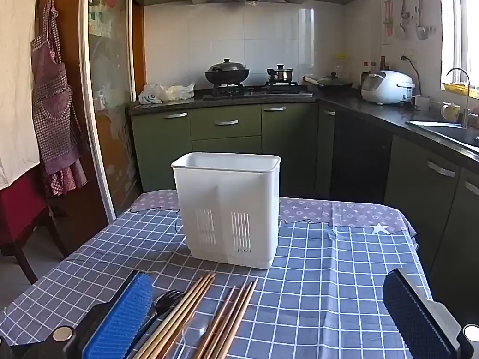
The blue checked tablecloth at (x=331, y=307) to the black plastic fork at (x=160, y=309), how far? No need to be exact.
9 inches
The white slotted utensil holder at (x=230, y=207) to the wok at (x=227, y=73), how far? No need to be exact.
67 inches
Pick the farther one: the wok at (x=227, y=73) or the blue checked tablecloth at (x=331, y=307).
the wok
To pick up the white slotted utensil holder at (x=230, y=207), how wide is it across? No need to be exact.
6 inches
